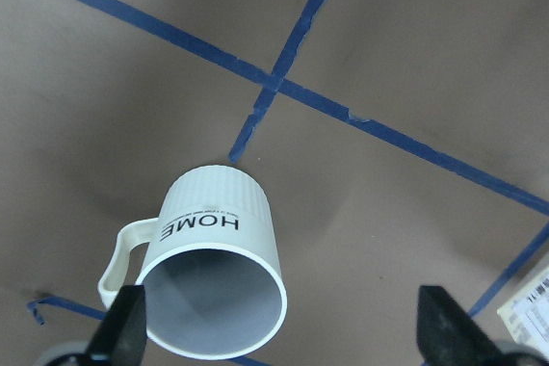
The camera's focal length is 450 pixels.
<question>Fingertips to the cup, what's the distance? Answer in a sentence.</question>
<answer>The Euclidean distance from the gripper fingertips to the cup is 73 mm.</answer>
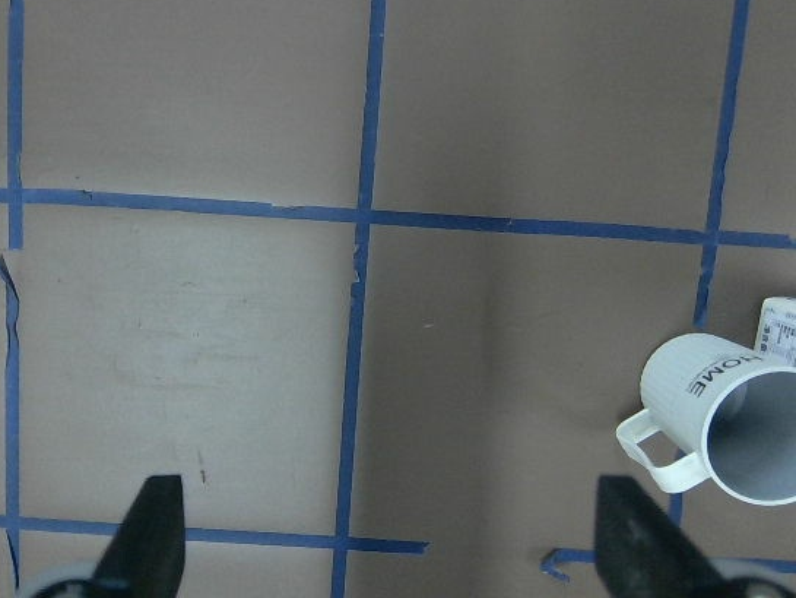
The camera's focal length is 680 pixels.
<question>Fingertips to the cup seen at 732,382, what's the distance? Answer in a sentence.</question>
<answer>The Euclidean distance from the gripper fingertips to the cup seen at 732,382 is 319 mm.</answer>
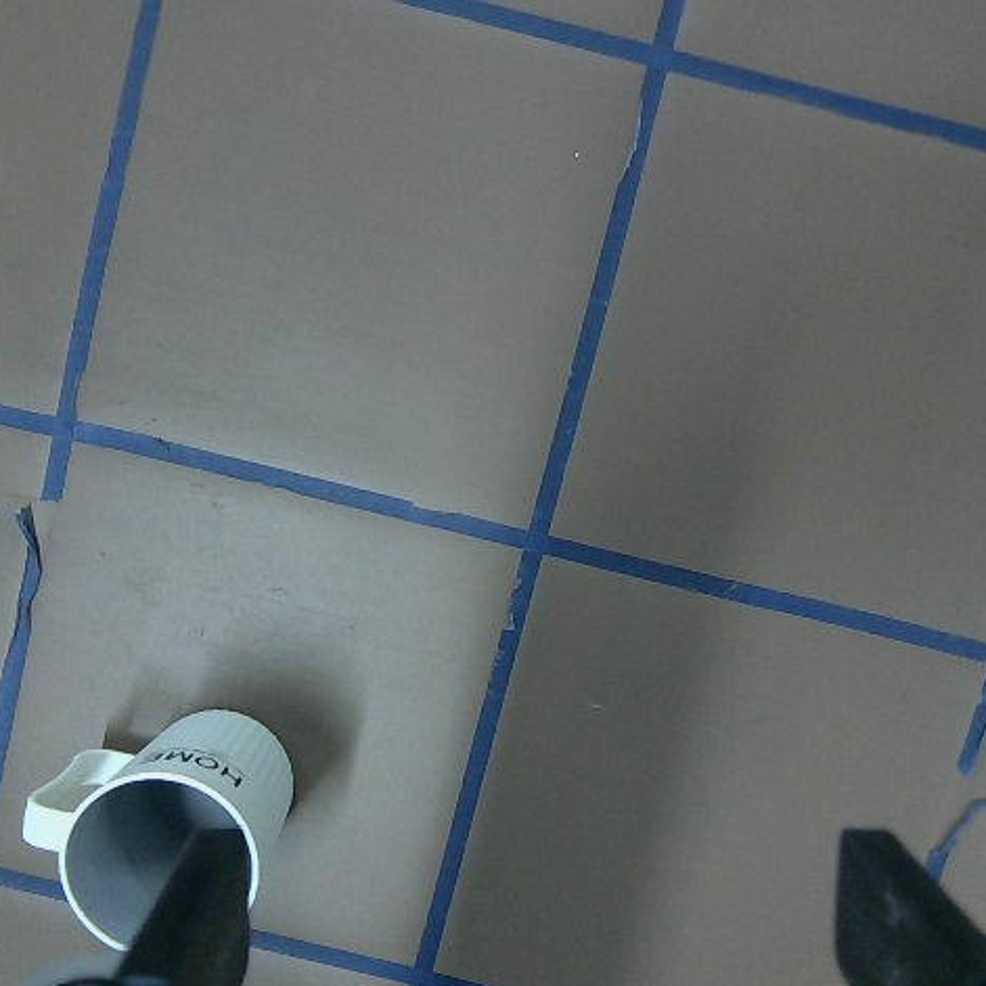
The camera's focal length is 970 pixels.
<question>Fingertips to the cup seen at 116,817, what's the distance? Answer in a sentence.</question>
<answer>The Euclidean distance from the gripper fingertips to the cup seen at 116,817 is 350 mm.</answer>
